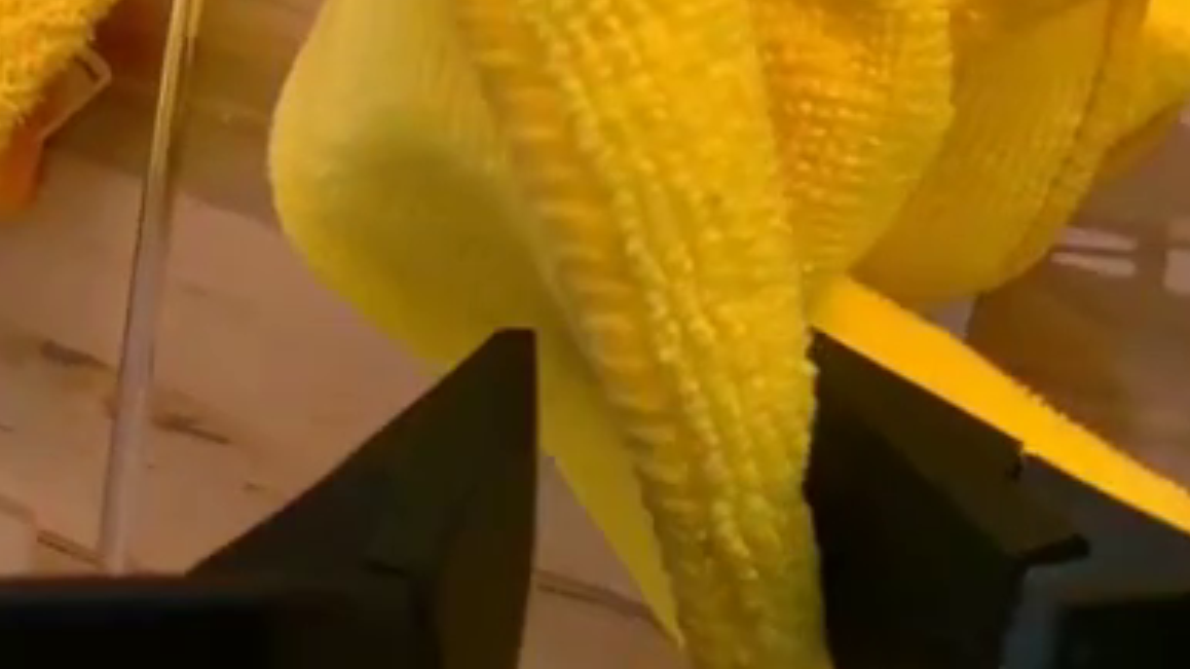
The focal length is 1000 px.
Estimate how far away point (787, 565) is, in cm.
8.6
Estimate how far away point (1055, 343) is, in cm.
17.1
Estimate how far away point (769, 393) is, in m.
0.083
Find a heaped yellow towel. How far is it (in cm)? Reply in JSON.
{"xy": [778, 1], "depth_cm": 8.9}
